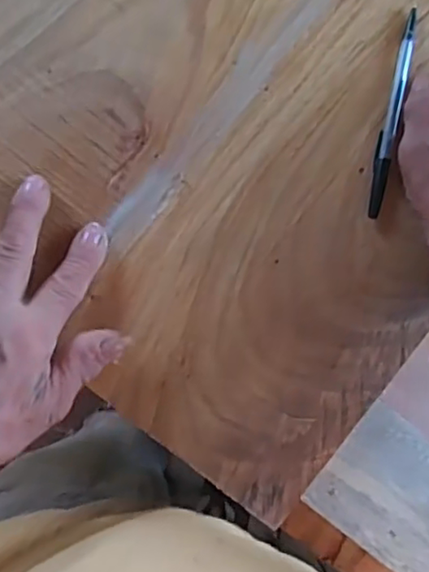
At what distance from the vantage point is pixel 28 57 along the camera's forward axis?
429 millimetres

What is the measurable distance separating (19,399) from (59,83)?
210mm

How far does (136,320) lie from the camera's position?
0.427 meters

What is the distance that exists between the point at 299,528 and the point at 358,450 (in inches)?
3.20

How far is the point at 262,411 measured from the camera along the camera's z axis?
0.432m

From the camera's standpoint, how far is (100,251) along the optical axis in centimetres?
41.9

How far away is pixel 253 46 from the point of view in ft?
1.443

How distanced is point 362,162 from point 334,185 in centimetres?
2.6

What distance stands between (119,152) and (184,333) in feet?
0.426

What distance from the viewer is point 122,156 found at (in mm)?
432

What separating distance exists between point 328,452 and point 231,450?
0.069 metres

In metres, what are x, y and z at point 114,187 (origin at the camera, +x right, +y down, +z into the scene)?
(-0.067, -0.066, 0.431)

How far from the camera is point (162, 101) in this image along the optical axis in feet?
1.423

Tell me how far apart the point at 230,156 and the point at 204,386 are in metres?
0.159

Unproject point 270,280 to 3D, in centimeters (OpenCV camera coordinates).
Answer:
(3.8, -0.4, 43.5)

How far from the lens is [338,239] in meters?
0.438

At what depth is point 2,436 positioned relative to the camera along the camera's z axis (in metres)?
0.359

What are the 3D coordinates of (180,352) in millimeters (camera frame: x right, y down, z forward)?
(-23, 45, 429)

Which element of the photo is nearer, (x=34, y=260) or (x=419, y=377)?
(x=34, y=260)
